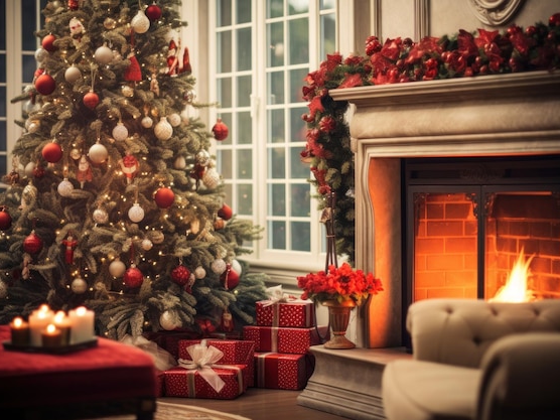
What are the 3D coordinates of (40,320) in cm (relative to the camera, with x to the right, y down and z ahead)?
(-86, 40, 360)

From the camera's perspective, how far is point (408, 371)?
11.3 feet

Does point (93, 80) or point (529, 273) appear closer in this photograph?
point (529, 273)

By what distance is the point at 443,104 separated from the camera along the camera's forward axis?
4.77 meters

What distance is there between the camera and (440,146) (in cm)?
482

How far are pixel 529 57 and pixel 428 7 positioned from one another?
86 centimetres

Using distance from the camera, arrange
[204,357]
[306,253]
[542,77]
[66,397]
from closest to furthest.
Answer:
[66,397] → [542,77] → [204,357] → [306,253]

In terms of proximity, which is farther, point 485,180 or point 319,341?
point 319,341

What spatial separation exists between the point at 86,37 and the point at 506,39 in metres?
2.47

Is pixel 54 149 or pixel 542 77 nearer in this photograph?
pixel 542 77

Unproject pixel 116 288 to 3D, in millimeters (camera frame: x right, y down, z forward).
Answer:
(-963, 462, 5921)

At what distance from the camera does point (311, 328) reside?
18.9ft

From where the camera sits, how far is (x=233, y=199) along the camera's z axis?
700cm

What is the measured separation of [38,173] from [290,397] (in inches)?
76.1

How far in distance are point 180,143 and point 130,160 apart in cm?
37

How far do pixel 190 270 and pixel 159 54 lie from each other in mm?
1282

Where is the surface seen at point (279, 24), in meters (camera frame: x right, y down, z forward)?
(0.00, -1.23, 6.66)

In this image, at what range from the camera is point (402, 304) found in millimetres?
5285

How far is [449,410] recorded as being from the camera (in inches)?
119

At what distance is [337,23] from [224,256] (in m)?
1.53

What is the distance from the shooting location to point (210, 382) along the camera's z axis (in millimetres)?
5358

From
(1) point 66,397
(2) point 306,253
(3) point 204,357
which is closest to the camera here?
(1) point 66,397

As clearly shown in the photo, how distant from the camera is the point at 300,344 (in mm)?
5675
